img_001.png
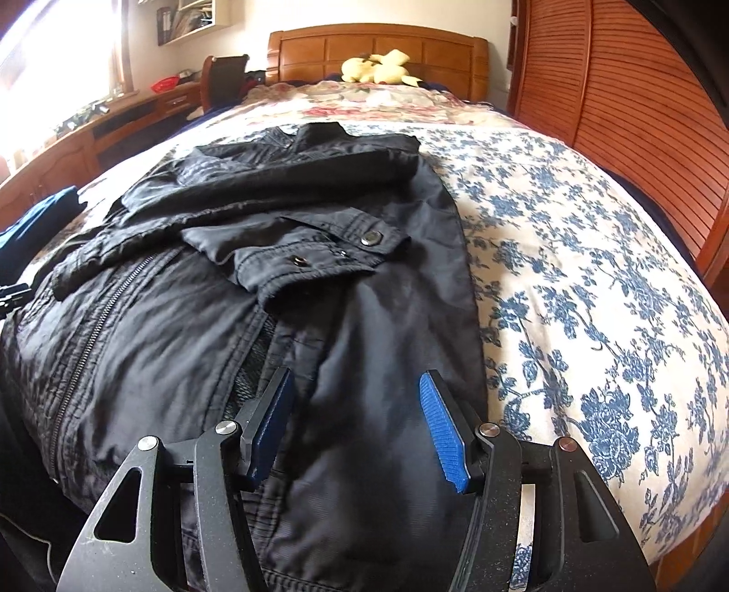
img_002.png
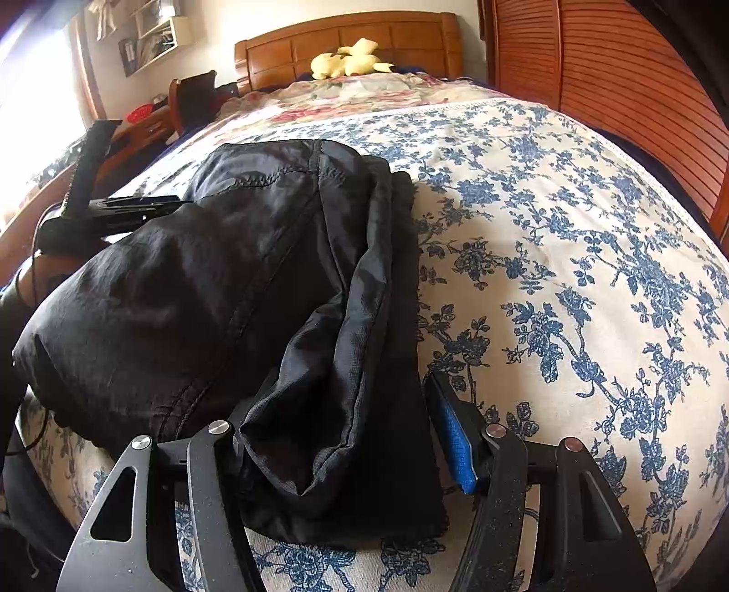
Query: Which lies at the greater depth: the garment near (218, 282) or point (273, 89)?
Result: point (273, 89)
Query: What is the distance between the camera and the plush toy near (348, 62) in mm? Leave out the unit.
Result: 1136
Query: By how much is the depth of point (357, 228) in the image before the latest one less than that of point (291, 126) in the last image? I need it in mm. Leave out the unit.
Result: 392
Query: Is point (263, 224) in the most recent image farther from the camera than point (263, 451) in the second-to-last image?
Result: yes
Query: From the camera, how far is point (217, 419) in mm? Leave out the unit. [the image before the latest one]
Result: 107
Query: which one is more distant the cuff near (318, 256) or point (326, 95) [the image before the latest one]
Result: point (326, 95)
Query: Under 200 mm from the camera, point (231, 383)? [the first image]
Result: yes
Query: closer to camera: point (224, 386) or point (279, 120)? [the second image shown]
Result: point (224, 386)
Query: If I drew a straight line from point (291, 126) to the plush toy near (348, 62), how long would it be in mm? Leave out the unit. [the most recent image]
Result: 1023
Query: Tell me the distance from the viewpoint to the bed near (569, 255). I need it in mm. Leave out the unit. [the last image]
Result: 182
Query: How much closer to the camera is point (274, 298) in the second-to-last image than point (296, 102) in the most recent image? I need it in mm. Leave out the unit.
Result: 905
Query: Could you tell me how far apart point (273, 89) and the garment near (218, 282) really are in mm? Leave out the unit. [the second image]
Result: 1797
